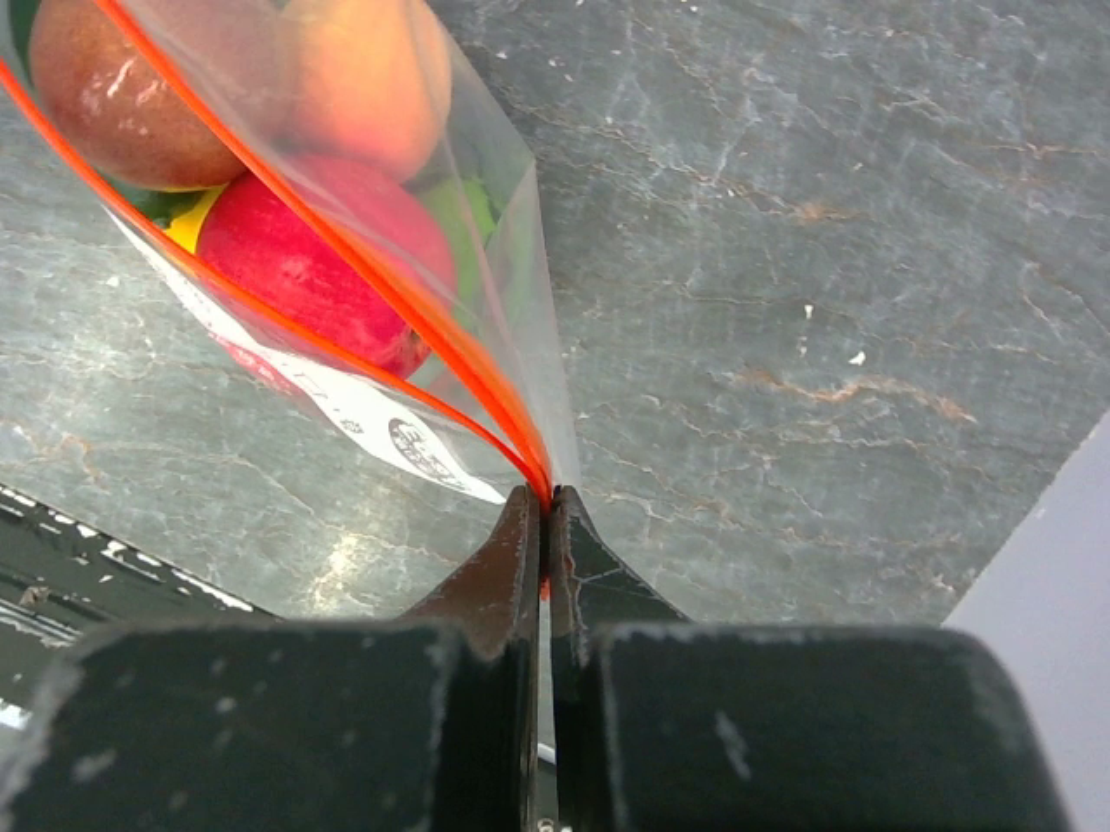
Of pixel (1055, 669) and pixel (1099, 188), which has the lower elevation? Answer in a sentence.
Pixel (1099, 188) is lower.
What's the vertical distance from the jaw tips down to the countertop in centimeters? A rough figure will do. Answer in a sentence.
I'd estimate 24 cm.
